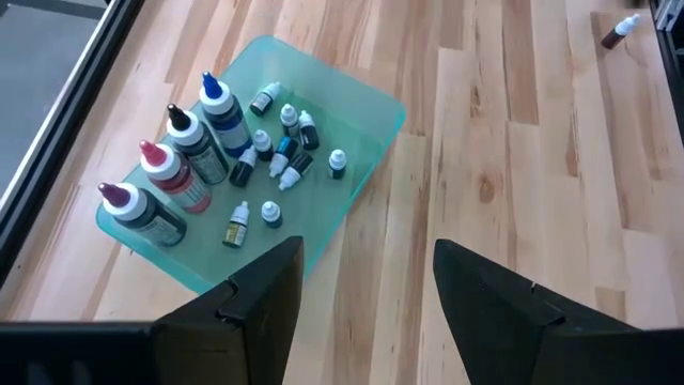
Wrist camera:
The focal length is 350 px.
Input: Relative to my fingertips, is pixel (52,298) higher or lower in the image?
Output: Lower.
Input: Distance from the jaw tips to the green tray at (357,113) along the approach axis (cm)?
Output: ~32.4 cm.
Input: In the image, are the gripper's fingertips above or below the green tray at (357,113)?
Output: Below.
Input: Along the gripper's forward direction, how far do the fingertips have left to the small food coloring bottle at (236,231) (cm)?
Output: ~21.7 cm.
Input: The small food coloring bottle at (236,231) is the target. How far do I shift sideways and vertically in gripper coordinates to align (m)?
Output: Left 0.119 m, down 0.096 m.
